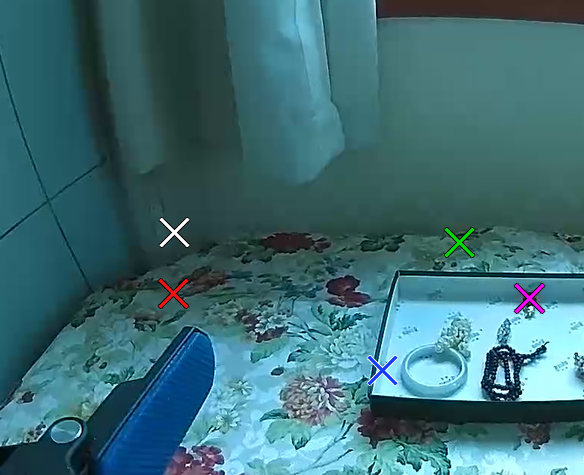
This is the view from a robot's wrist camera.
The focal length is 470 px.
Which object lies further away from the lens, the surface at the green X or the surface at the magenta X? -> surface at the green X
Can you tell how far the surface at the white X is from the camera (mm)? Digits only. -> 952
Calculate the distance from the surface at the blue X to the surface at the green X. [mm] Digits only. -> 303
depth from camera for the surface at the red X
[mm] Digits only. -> 674
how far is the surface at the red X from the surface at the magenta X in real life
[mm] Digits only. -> 492
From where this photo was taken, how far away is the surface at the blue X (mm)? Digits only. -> 475
